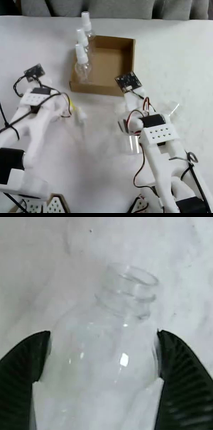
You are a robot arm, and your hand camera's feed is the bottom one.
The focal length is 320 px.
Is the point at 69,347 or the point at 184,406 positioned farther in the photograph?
the point at 69,347

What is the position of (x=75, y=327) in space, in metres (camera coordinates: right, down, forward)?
(-0.016, 0.002, 0.161)

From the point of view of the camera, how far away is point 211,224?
166 mm

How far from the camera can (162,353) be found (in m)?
0.122

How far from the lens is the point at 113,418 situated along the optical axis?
0.550 feet

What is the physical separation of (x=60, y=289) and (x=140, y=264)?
4.3cm

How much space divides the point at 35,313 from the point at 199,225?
3.79 inches

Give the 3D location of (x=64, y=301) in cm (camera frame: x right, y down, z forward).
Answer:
(-2.2, -1.1, 16.3)

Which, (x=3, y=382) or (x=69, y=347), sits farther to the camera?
(x=69, y=347)

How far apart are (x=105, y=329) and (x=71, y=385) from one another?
0.108ft

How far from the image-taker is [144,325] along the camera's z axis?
16.6cm

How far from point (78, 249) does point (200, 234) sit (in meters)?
0.064

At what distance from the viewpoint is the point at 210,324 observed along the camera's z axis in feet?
0.555

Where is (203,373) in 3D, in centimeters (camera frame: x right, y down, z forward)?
(3.2, 1.6, 10.5)

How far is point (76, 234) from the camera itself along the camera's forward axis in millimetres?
161

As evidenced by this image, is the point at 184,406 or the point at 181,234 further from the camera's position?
the point at 181,234

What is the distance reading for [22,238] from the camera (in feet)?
0.524

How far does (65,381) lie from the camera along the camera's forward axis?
0.162 meters

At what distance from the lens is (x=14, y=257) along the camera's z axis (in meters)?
0.160

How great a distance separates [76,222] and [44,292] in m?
0.039

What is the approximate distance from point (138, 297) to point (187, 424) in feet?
0.284
